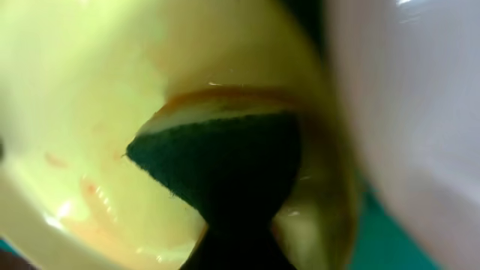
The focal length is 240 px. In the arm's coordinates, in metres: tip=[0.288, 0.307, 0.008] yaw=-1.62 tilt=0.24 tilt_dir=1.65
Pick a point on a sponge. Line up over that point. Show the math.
Sponge: pixel (211, 167)
Spot straight below the gripper: (243, 205)
Offset right in the image ≈ -0.005 m
Offset up in the image ≈ 0.034 m
Image right, in the arm's axes = (cos(yaw), sin(yaw)) = (cos(-1.62), sin(-1.62)) = (-0.049, -0.999)
Image up, in the arm's axes = (-sin(yaw), cos(yaw)) = (0.999, -0.049)
Move = offset right × image right + offset up × image up = -0.005 × (-0.049, -0.999) + 0.034 × (0.999, -0.049) = (0.034, 0.003) m
New position = tip + move = (0.288, 0.307) + (0.034, 0.003) = (0.322, 0.310) m
Length of the move = √(0.034² + 0.003²) = 0.034 m
Already lined up (within 0.02 m)? 0.034 ≥ 0.02, so no
